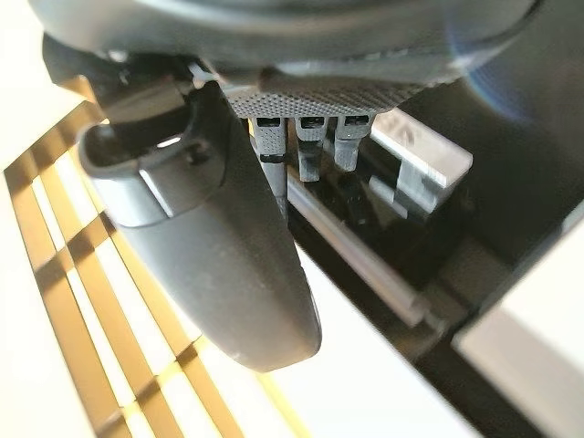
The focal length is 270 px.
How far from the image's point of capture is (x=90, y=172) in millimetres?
53

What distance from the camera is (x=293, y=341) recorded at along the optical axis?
9.5 cm

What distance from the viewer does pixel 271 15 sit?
0.041 metres

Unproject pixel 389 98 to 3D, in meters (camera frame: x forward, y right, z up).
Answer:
(0.067, 0.024, 0.032)

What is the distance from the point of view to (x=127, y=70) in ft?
0.159

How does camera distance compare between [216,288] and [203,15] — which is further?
[216,288]

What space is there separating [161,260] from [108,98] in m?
0.034

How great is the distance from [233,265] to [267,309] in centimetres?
2.1

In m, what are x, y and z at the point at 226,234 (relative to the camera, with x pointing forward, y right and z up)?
(0.062, -0.015, -0.001)

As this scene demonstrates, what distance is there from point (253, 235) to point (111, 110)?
0.037 meters

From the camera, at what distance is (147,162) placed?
1.98 inches

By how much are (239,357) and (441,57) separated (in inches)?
3.84

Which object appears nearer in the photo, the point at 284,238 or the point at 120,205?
the point at 120,205

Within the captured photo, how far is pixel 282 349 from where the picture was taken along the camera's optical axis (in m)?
0.094

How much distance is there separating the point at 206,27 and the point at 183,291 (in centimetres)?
5.6

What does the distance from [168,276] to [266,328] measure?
0.035m

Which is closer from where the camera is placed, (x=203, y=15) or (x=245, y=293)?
(x=203, y=15)

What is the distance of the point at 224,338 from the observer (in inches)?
3.34

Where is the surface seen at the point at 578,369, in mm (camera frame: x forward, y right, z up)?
(154, 165, -81)

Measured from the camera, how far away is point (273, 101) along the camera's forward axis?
79 millimetres

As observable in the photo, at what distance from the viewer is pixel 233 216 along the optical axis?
6.1 cm
